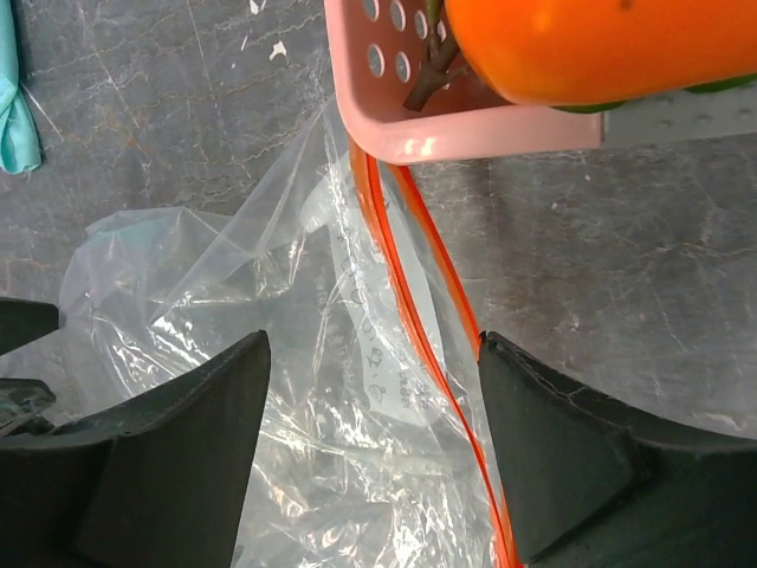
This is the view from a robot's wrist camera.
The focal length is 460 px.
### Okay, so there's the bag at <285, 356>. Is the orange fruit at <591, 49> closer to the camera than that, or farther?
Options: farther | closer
closer

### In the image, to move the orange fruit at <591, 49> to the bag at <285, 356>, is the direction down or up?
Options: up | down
down

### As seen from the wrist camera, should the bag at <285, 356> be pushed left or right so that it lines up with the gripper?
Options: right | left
right

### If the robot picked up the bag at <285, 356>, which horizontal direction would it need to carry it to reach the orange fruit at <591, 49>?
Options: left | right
right

